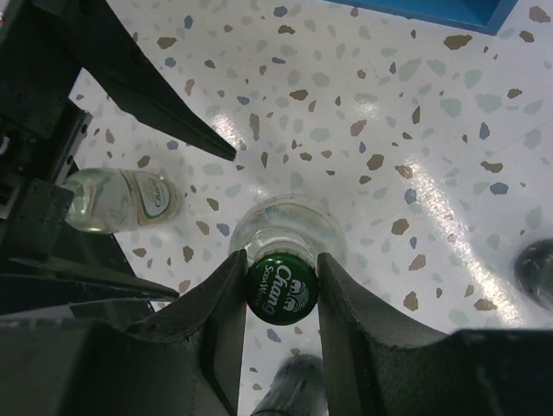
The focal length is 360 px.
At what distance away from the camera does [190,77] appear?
0.435 metres

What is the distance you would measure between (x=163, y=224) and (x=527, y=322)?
0.407m

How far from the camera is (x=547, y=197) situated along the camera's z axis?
327mm

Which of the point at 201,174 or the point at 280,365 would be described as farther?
the point at 201,174

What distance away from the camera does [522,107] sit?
33.2 centimetres

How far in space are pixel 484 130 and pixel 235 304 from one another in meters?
0.343

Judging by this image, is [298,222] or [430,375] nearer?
[430,375]

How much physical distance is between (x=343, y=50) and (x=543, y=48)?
185 mm

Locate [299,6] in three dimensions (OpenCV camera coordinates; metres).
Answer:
(0.025, -0.218, 0.394)

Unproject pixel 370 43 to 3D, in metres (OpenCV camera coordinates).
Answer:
(0.097, -0.170, 0.373)

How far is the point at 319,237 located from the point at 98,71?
12.8 cm

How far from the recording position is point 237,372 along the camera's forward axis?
1.93 inches

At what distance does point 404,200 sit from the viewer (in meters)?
0.365

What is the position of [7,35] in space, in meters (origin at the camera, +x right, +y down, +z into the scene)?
(-0.095, -0.061, 0.130)

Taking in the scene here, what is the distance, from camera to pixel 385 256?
0.371 metres

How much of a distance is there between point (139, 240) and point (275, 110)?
23.4cm

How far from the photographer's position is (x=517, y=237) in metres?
0.335

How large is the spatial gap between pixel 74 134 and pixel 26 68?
6.6 centimetres

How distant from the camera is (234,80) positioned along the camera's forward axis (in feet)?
1.371

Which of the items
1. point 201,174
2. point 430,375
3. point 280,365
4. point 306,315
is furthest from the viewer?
point 201,174

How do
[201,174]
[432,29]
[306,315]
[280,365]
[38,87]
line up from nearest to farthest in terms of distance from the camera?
[306,315] < [38,87] < [432,29] < [280,365] < [201,174]

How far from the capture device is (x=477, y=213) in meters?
0.345
